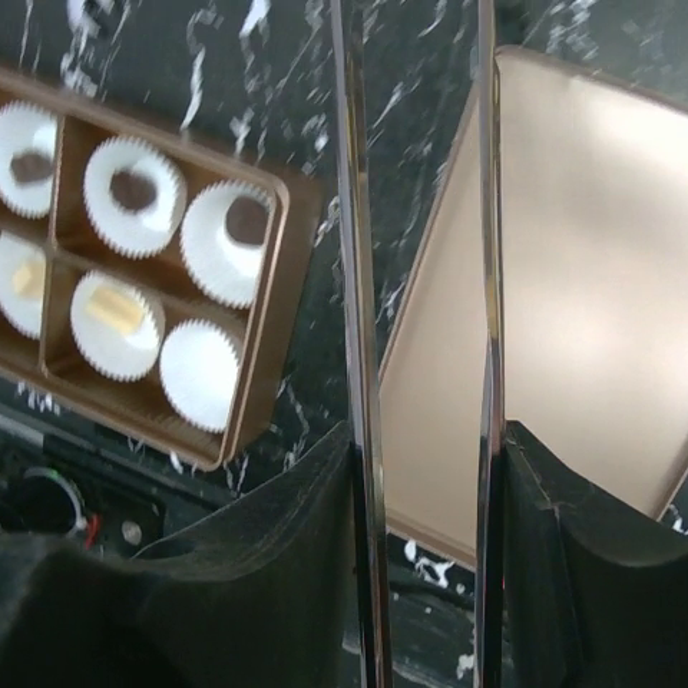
how far to the chocolate at pixel (x=134, y=189) from the fingertips
Roughly 354 millimeters.
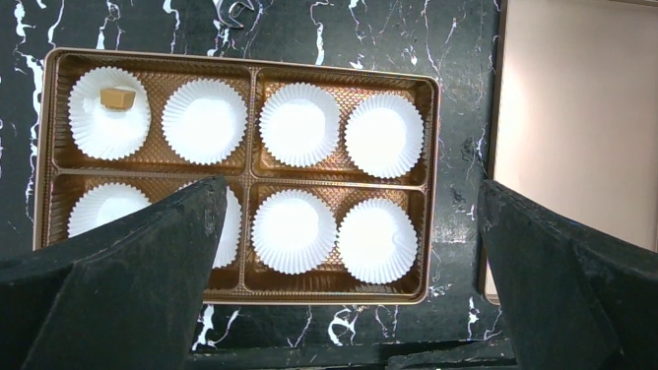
how far to the brown box at pixel (x=243, y=283) from the fingertips
Roughly 250 millimeters.
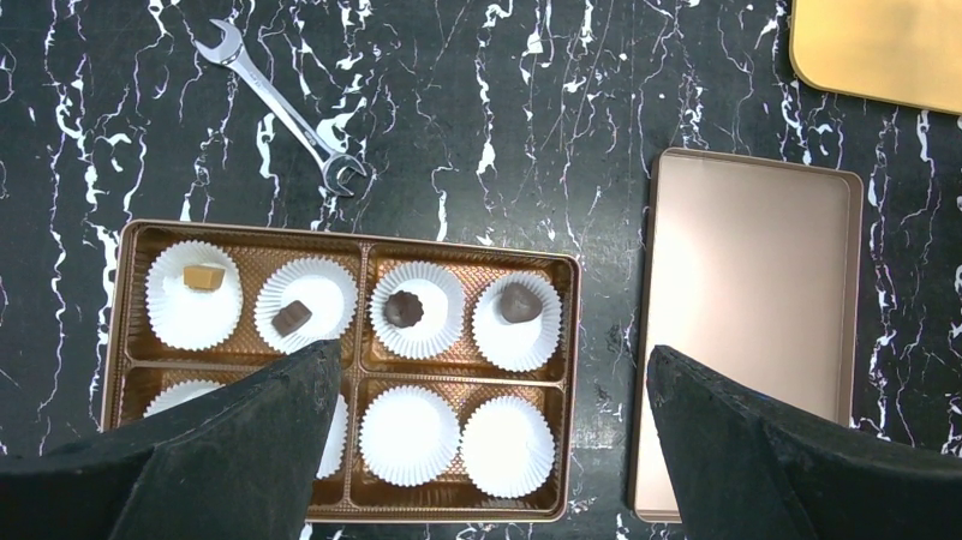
how far to the wrench at pixel (x=227, y=54) from the fingertips
Roughly 391 millimeters.
